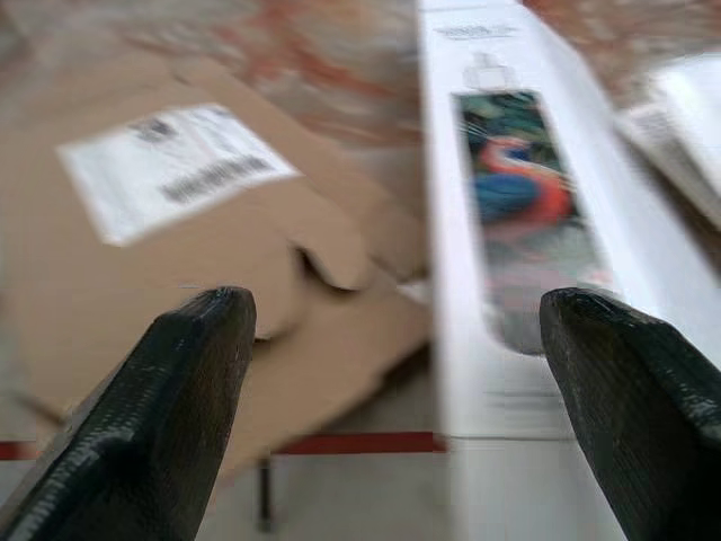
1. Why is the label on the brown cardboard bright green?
The label on the brown cardboard is actually white with dark printing, not green.
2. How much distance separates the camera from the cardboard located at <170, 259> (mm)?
182 mm
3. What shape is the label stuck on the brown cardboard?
The label is a rectangle.
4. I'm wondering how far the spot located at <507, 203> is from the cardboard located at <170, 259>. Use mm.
129 mm
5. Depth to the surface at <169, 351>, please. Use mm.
67 mm
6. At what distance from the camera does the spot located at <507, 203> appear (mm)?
152 mm
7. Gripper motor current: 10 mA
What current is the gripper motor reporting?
10 mA
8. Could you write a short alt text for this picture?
Two black gripper fingers in front of brown cardboard with a shipping label and a white package with a colorful bird picture.
